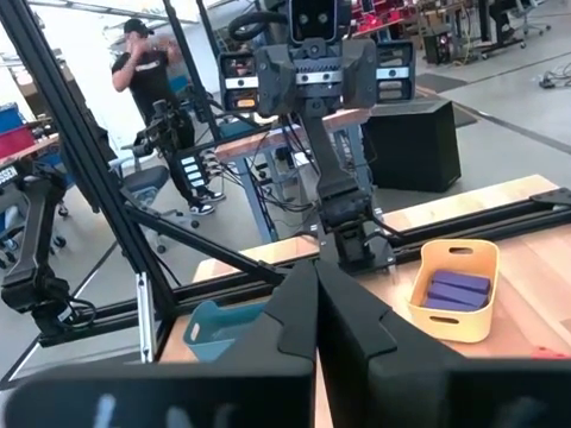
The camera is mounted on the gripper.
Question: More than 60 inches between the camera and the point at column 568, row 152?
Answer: Yes

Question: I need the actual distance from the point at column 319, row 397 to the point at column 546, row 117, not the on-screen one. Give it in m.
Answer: 3.564 metres

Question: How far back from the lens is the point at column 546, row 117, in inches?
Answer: 123.9 inches

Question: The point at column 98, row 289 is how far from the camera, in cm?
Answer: 271.3 centimetres

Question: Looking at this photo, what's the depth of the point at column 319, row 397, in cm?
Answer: 46.4 centimetres

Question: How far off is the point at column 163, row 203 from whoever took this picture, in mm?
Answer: 3568 millimetres

